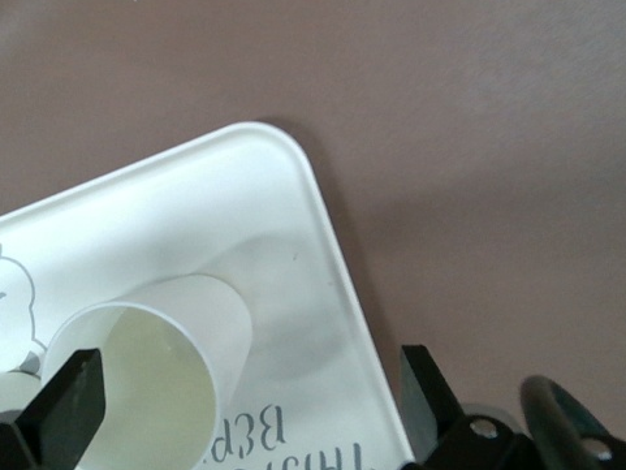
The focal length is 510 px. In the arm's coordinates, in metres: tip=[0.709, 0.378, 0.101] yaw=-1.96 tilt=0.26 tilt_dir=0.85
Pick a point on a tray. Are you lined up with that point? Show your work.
Tray: pixel (257, 195)
Spot straight below the gripper: (309, 279)
Offset right in the picture ≈ -0.027 m
Offset up in the picture ≈ 0.044 m
Picture right, in the arm's axes = (cos(yaw), sin(yaw)) = (cos(-1.96), sin(-1.96)) = (-0.379, -0.925)
Picture up, in the arm's axes = (-sin(yaw), cos(yaw)) = (0.925, -0.379)
Move = offset right × picture right + offset up × picture up = -0.027 × (-0.379, -0.925) + 0.044 × (0.925, -0.379) = (0.051, 0.008) m
Goal = tip + move = (0.709, 0.378) + (0.051, 0.008) = (0.760, 0.386) m
Length of the move = √(0.051² + 0.008²) = 0.052 m
Lined up (within 0.02 m)? 0.052 ≥ 0.02, so no
